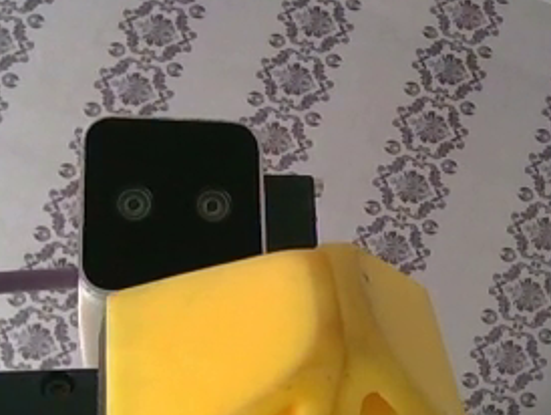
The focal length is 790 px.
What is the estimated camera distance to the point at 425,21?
29.68 inches

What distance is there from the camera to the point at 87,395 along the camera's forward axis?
0.17m

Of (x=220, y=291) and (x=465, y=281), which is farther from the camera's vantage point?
(x=465, y=281)

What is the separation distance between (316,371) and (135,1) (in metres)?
0.71

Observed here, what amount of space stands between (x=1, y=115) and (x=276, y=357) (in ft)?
2.29

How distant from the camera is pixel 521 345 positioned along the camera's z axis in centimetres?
71.0

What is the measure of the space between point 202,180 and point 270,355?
102 mm

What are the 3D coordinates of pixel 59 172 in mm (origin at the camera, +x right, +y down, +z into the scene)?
(-195, -32, 730)

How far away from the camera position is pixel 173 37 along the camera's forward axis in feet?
2.46

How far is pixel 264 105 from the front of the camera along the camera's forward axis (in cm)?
74.0

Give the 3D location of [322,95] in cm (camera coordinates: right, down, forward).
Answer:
(4.5, -10.5, 74.2)

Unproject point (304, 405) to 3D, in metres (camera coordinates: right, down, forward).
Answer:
(0.003, 0.023, 0.091)

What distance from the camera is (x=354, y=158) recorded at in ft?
2.41

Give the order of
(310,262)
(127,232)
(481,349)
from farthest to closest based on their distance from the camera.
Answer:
(481,349) > (127,232) > (310,262)

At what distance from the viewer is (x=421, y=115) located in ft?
2.43

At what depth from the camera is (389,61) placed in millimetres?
748

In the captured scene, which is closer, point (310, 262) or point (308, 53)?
point (310, 262)

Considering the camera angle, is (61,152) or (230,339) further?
(61,152)

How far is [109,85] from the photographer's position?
0.74m

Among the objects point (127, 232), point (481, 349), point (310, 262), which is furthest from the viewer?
point (481, 349)

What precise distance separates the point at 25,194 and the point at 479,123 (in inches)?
16.70

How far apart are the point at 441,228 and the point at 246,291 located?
646 millimetres
